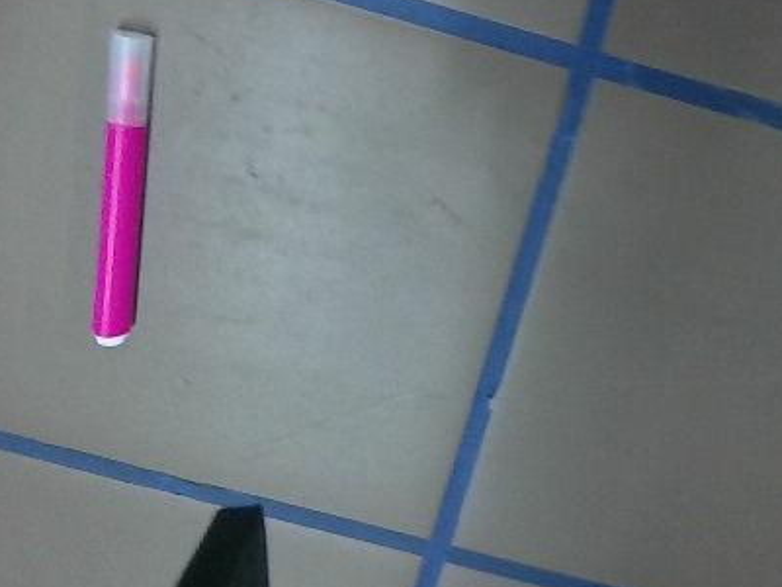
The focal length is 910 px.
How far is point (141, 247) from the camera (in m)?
0.390
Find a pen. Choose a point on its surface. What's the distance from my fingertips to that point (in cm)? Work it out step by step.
Where the fingertips would meet: at (537, 522), depth ≈ 16.0 cm
Pen: at (130, 45), depth ≈ 36.2 cm
Forward = object depth − fingertip depth = 36.2 − 16.0 = 20.2 cm
Right of the fingertips ≈ -14.7 cm
Down from the fingertips ≈ -11.8 cm
Straight-line distance = √(forward² + right² + down²) = √(20.2² + (-14.7)² + (-11.8)²) = 27.6 cm
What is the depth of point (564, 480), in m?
0.420
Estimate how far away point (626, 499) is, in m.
0.423
